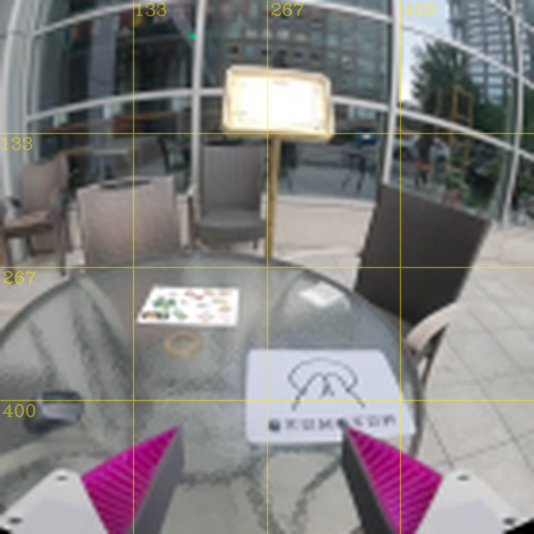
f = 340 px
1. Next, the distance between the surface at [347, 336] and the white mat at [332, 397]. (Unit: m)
Approx. 0.18 m
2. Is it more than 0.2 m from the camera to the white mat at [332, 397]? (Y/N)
Y
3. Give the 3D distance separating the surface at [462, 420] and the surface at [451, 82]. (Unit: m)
Approx. 3.28 m
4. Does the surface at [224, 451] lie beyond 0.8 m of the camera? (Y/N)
N
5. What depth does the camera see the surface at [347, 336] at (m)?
Approx. 0.67 m
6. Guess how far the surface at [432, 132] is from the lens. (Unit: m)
Approx. 3.02 m
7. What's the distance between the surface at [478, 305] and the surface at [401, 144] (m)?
Approx. 1.74 m
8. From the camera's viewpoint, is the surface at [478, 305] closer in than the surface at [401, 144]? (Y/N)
Y
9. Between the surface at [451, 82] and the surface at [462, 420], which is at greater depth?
The surface at [451, 82]
